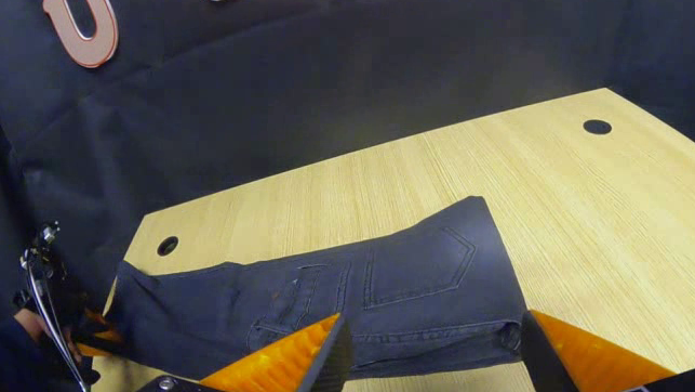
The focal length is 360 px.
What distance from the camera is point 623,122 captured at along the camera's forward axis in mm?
476

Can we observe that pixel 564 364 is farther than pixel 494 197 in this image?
No

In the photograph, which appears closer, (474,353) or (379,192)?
(474,353)

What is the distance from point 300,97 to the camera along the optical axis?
22.82 inches

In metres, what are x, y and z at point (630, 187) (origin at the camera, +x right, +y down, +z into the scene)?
(0.389, -0.009, 0.367)

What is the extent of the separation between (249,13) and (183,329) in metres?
0.536

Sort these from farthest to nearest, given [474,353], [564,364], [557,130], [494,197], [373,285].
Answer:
[557,130] → [494,197] → [373,285] → [474,353] → [564,364]

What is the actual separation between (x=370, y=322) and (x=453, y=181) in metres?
0.287

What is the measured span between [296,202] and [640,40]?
2.613 feet

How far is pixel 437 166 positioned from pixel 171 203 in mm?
624

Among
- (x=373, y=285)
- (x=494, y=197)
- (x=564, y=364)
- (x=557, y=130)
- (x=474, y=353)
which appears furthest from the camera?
(x=557, y=130)

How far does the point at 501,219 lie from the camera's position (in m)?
0.420

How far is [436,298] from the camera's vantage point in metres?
0.315

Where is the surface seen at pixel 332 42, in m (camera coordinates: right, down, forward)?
(-0.035, -0.274, 0.506)

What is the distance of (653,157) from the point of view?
15.20 inches

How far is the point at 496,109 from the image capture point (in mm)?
607

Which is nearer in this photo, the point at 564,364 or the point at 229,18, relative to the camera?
the point at 564,364

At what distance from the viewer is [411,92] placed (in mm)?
577

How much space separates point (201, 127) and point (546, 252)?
0.625 m

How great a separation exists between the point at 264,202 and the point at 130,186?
0.387 meters

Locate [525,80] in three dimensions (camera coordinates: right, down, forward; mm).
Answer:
(329, -249, 557)

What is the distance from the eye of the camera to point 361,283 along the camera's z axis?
372 mm

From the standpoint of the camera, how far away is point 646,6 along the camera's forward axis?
0.397 m
